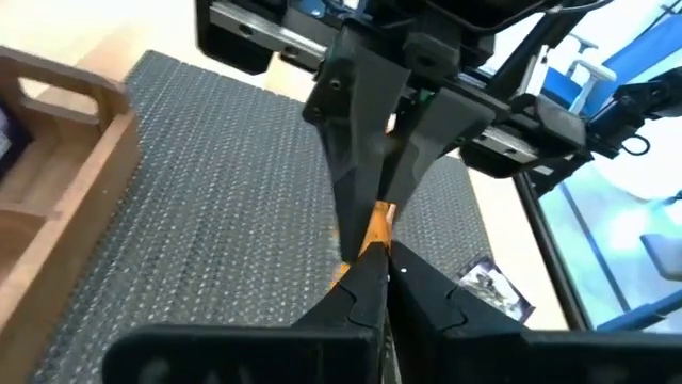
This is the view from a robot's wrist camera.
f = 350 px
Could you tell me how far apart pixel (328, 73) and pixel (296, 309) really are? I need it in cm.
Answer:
15.1 cm
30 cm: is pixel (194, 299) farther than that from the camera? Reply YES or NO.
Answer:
NO
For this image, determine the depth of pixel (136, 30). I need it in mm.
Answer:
317 mm
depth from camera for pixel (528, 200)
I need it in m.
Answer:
0.423 m
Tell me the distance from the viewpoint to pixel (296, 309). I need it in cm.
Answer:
22.5 cm
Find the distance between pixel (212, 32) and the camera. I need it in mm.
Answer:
151 mm
